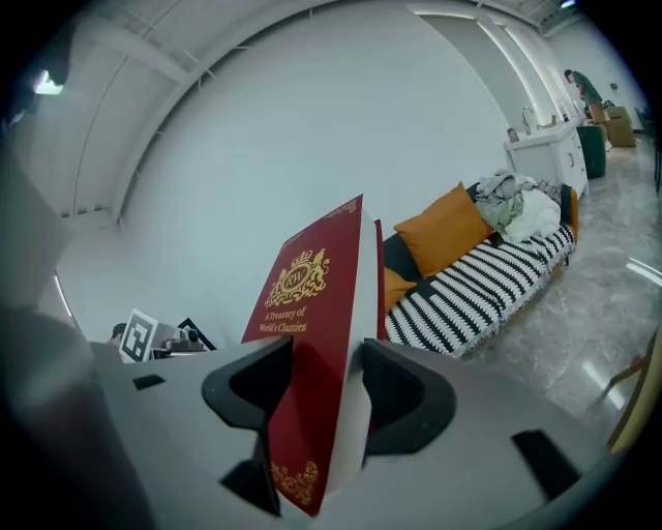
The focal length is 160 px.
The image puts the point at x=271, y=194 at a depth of 97.4 centimetres.
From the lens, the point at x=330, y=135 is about 84.2 centimetres away.
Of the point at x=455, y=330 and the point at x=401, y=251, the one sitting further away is the point at x=401, y=251.
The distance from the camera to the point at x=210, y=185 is 96.5 centimetres.
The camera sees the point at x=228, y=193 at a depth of 98.1 centimetres.
